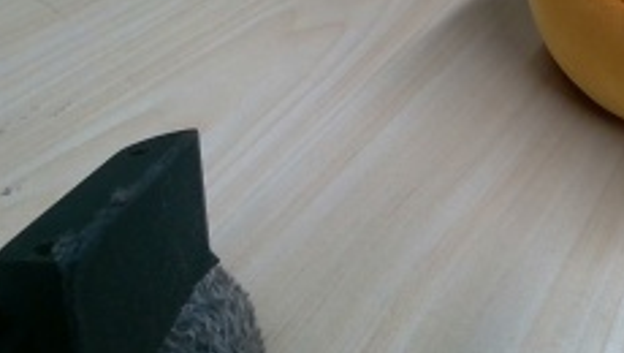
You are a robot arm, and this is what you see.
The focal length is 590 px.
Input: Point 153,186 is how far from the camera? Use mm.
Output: 82 millimeters
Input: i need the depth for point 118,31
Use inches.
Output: 9.7 inches
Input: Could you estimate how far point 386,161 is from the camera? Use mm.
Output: 217 millimeters
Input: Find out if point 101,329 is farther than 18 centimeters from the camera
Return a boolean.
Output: False
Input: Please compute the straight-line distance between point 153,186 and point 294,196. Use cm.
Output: 12.6 centimeters
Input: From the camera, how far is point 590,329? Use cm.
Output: 18.3 centimeters
